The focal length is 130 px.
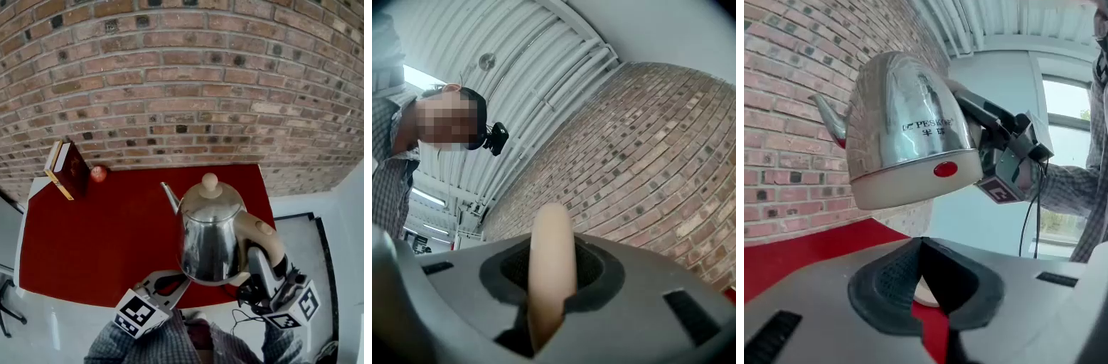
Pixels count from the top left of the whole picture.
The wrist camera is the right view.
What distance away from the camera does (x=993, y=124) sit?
16.6cm

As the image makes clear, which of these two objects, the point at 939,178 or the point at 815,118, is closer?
the point at 939,178

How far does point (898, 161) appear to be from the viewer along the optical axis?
0.092 m

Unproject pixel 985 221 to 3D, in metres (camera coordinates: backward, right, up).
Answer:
(-1.309, 0.639, -0.430)

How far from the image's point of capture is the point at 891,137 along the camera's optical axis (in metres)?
0.093

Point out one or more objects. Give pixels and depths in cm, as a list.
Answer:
- round red indicator [946,168]: 9.7 cm

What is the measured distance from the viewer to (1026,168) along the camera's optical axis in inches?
6.95

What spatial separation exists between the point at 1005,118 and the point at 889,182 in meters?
0.189

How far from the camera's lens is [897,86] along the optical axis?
94mm

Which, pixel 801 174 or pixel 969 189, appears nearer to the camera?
pixel 801 174

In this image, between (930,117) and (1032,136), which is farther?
(1032,136)

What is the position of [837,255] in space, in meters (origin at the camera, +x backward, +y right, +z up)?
(-0.345, -0.286, -0.247)

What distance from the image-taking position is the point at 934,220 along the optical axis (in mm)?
1555

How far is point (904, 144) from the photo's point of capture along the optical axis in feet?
0.304

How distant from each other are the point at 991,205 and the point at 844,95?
4.818ft

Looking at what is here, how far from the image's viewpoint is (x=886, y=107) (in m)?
0.094

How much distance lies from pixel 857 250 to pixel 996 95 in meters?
1.747

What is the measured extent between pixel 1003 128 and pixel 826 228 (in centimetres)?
67.1
